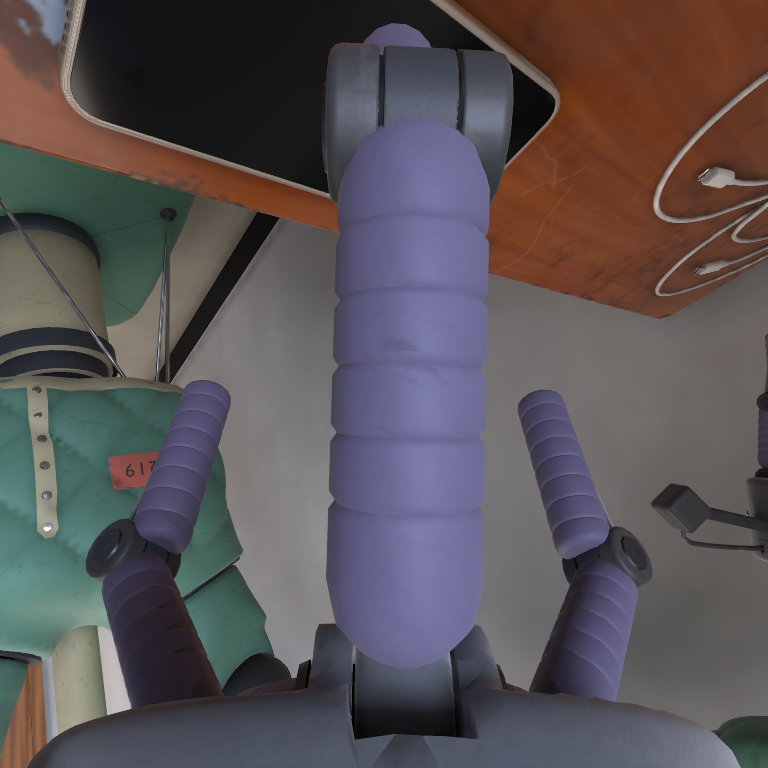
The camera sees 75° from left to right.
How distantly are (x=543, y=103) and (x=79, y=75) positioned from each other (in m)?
0.15

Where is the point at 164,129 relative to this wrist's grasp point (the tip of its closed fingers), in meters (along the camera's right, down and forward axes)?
(-0.064, -0.059, 0.017)

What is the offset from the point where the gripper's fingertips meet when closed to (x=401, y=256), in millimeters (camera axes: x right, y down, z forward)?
(2, 6, -91)

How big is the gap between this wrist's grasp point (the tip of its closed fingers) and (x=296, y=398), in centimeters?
97.0

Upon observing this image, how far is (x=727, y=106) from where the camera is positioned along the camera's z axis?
9.26 inches

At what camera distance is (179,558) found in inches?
4.71

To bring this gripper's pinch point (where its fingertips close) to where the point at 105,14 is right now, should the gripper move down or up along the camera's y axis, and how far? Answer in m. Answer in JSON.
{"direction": "up", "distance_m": 0.071}

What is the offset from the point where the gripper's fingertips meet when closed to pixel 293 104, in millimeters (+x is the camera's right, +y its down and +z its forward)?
(-27, -70, 24)

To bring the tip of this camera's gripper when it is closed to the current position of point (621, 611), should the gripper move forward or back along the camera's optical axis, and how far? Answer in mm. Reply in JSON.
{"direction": "back", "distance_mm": 27}

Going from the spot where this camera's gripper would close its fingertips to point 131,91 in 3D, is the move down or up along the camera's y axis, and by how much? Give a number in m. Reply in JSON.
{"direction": "up", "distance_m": 0.063}

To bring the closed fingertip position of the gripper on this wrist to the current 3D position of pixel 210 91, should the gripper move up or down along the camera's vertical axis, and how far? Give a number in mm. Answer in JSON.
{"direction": "up", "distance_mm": 67}

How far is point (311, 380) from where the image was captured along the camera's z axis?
103.8cm

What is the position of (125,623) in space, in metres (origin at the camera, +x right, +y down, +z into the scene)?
(-0.050, 0.046, 0.095)

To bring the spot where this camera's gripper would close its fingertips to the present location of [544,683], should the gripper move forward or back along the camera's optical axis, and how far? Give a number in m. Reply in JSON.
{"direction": "back", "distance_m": 0.042}

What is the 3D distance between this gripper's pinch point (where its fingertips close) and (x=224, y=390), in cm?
5.1

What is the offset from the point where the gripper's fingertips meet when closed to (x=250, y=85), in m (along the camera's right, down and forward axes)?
(-0.038, -0.070, 0.014)

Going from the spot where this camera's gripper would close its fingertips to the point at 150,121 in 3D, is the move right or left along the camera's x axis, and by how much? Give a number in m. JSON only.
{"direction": "left", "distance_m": 0.067}

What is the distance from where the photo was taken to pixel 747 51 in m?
0.21

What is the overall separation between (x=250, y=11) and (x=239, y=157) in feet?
0.15

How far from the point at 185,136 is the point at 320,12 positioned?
0.05m
